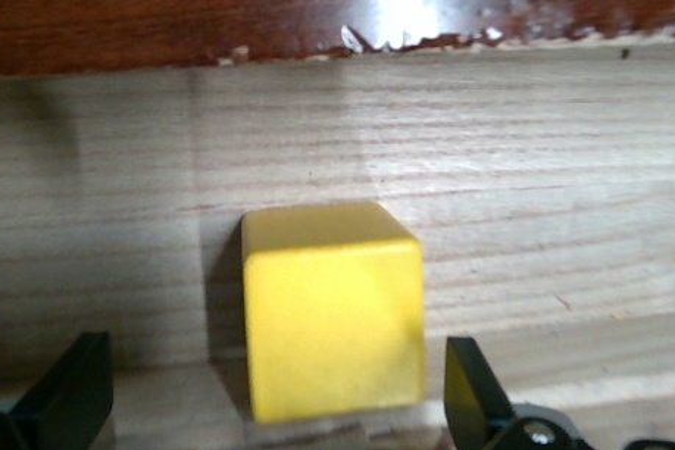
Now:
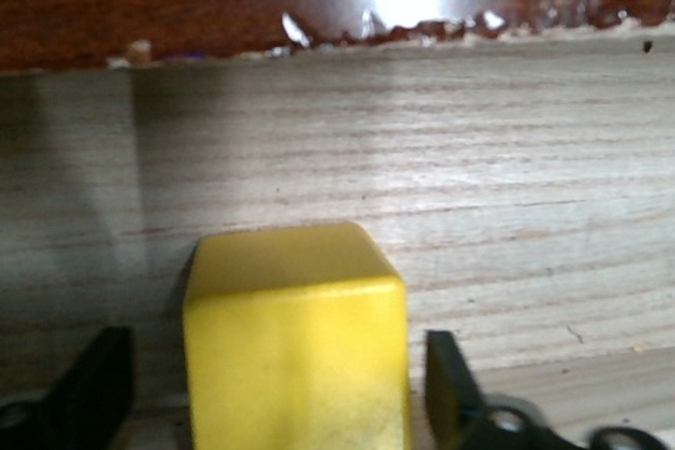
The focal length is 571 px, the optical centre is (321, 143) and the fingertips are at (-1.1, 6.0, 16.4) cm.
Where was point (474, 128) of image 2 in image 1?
[476, 122]
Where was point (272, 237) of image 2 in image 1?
[306, 213]
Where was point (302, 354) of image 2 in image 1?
[338, 301]
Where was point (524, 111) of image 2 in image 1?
[519, 108]
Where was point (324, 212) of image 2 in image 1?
[348, 193]
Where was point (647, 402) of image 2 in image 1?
[623, 355]
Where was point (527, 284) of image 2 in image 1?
[521, 258]
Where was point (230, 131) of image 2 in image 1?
[270, 123]
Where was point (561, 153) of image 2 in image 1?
[551, 145]
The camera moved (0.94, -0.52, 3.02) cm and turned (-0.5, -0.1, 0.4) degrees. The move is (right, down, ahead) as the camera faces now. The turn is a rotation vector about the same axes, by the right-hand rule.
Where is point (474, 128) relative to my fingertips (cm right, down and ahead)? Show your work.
Match in image 1: (476, 122)
Lens distortion: small
Without the rotation = (476, 122) rotated by (0.5, 0.1, -0.4) degrees = (477, 116)
Disparity in y = 116 - 128 = -12 px
Pixels from centre = 116 - 143 = -27 px
Depth = (focal length * move down - pixels from centre * move ahead) / disparity = (571 * (-0.52) - (-27) * 3.02) / (-12) = (-296.92 - (-81.54)) / (-12) = -215.38 / (-12) = 17.9 cm
Right of the camera = (x - centre x) * depth / focal length = (474 - 321) * 17.9 / 571 = 4.8 cm
Down from the camera = (y - centre y) * depth / focal length = (128 - 143) * 17.9 / 571 = -0.5 cm
From the fingertips = (right, down, depth) - fingertips = (4.8, -0.5, 17.9) - (-1.1, 6.0, 16.4) = (5.9, -6.5, 1.5) cm
Between the fingers? no
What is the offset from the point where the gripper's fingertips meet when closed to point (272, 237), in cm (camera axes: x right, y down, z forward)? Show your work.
Match in image 1: (306, 213)
Lens distortion: small
Without the rotation = (306, 213) rotated by (0.5, 0.1, -0.4) degrees = (307, 208)
Disparity in x = 307 - 272 = 35 px
Pixels from centre = 307 - 321 = -14 px
Depth = (focal length * move right - pixels from centre * move ahead) / disparity = (571 * 0.94 - (-14) * 3.02) / 35 = (536.74 - (-42.28)) / 35 = 579.02 / 35 = 16.5 cm
Right of the camera = (x - centre x) * depth / focal length = (272 - 321) * 16.5 / 571 = -1.4 cm
Down from the camera = (y - centre y) * depth / focal length = (237 - 143) * 16.5 / 571 = 2.7 cm
From the fingertips = (right, down, depth) - fingertips = (-1.4, 2.7, 16.5) - (-1.1, 6.0, 16.4) = (-0.3, -3.3, 0.1) cm
Between the fingers? no
